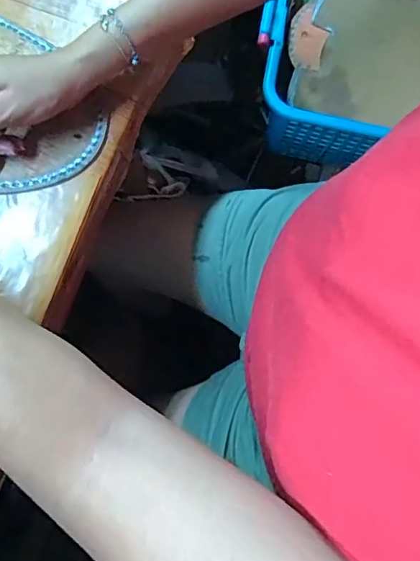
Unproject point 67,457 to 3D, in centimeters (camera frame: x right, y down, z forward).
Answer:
(-7.6, 8.7, 27.5)

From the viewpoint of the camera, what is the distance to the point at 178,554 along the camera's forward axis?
9.47 inches

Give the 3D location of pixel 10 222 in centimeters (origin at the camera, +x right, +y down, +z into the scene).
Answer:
(-15.7, -4.8, 37.0)

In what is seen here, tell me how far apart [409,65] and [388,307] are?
1.367 feet

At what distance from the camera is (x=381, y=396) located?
0.244m

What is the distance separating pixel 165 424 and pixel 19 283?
0.487ft

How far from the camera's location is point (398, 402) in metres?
0.237

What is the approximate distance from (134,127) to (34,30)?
0.406 feet

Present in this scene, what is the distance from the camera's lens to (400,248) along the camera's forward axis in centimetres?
25.7

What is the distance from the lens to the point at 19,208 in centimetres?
37.1

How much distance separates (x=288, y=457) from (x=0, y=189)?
273 millimetres

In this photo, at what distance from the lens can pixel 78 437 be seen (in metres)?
0.280

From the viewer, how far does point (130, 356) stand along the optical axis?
859mm

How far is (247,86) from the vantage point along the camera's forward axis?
2.869 feet

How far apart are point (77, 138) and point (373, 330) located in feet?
0.847

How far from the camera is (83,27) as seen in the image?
38.9 cm

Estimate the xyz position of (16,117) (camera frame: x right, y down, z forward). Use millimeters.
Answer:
(-138, -116, 321)
